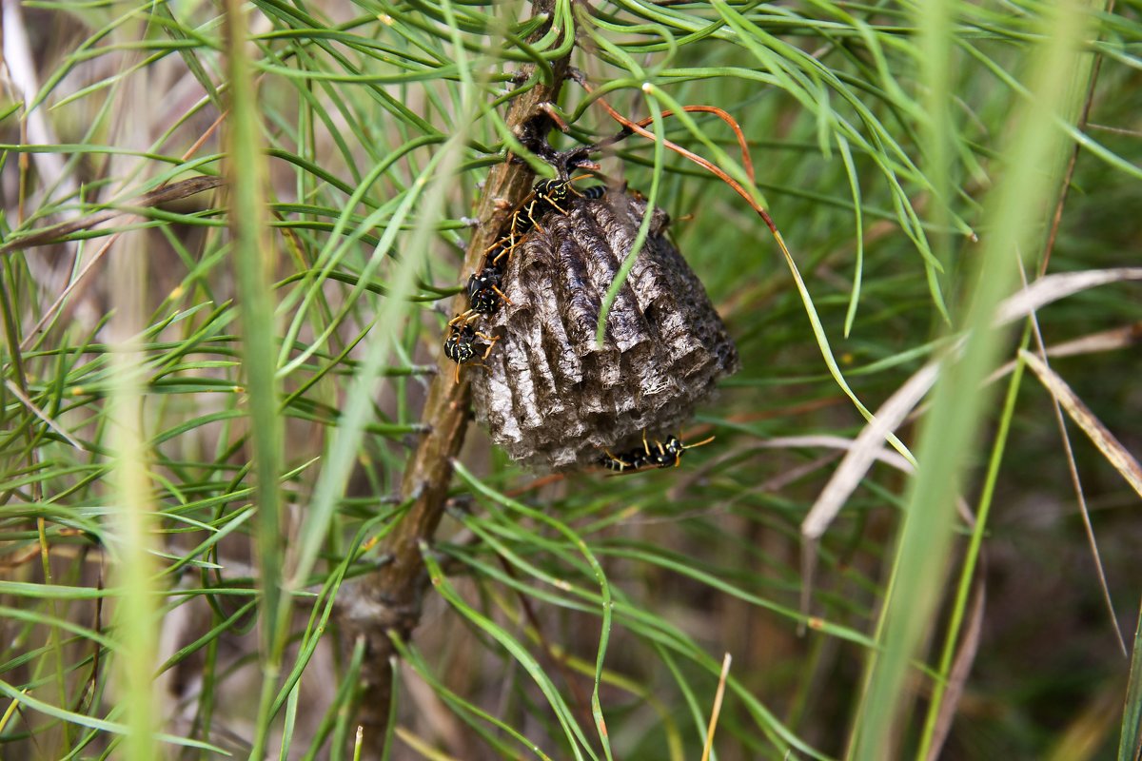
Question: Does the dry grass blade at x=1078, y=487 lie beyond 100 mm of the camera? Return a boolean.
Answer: True

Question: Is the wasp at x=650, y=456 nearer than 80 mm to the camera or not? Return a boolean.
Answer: False

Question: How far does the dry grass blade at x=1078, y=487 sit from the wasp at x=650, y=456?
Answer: Approximately 75 mm

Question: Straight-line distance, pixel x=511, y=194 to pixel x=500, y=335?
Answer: Approximately 22 mm

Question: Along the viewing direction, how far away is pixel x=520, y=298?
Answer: Approximately 166 mm

